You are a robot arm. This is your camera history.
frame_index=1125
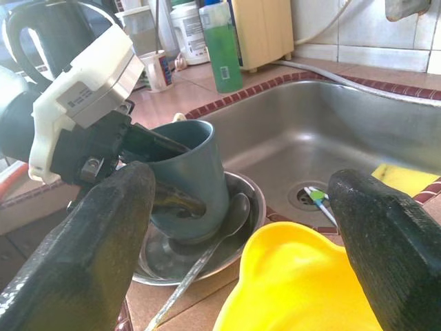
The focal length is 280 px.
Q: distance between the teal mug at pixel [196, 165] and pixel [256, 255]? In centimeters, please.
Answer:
~8.9 centimetres
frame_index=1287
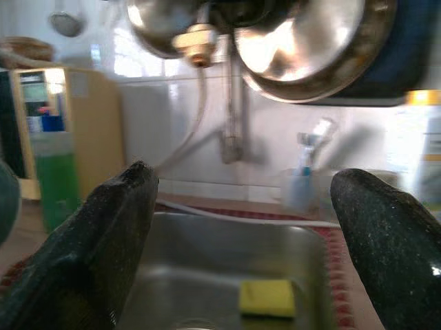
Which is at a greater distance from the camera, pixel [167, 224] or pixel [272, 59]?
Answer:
pixel [167, 224]
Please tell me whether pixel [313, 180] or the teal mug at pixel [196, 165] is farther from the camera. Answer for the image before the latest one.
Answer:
pixel [313, 180]
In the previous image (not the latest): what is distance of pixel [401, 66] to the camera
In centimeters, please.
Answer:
~49.7 centimetres
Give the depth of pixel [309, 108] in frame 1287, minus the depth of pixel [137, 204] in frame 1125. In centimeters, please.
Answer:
46.5 centimetres
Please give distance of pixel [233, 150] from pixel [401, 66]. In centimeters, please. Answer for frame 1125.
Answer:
~35.1 centimetres
